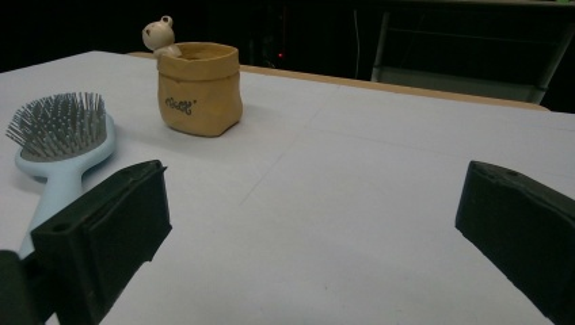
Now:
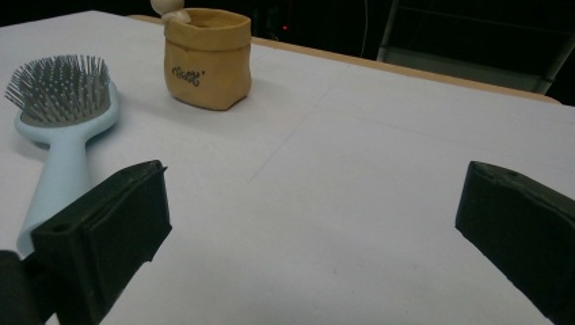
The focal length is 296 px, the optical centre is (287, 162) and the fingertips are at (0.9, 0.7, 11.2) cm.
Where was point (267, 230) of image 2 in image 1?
[258, 250]
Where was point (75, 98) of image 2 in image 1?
[72, 132]
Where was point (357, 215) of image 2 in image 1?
[349, 231]
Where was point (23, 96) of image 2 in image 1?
[23, 134]
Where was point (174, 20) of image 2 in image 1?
[165, 55]
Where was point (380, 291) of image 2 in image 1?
[372, 305]
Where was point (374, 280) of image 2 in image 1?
[367, 294]
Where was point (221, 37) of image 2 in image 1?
[210, 67]
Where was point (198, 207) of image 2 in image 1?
[191, 231]
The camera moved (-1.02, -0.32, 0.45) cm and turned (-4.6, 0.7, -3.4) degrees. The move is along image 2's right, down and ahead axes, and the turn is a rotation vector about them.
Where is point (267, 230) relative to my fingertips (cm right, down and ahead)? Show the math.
In image 1: (258, 250)
Lens distortion: small, but the point shifts too little to triangulate reliably
Depth ≈ 17.7 cm
Right of the camera = (x − centre x) × depth / focal length = (267 − 287) × 17.7 / 296 = -1.2 cm
Down from the camera = (y − centre y) × depth / focal length = (230 − 162) × 17.7 / 296 = 4.1 cm
From the fingertips = (right, down, depth) − fingertips = (-1.2, 4.1, 17.7) − (0.9, 0.7, 11.2) = (-2.1, 3.4, 6.5) cm
Between the fingers? no
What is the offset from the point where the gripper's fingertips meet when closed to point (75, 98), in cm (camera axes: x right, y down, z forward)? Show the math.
In image 1: (72, 132)
Lens distortion: small
Corrected for the turn = (72, 132) rotated by (4.6, -0.7, 3.4) degrees = (66, 94)
Disparity in x = 66 − 75 = -9 px, too small to triangulate
Depth ≈ 22.7 cm
Right of the camera ≈ -16.4 cm
Down from the camera ≈ -5.0 cm
From the fingertips = (right, down, depth) − fingertips = (-16.4, -5.0, 22.7) − (0.9, 0.7, 11.2) = (-17.3, -5.7, 11.5) cm
Between the fingers? no
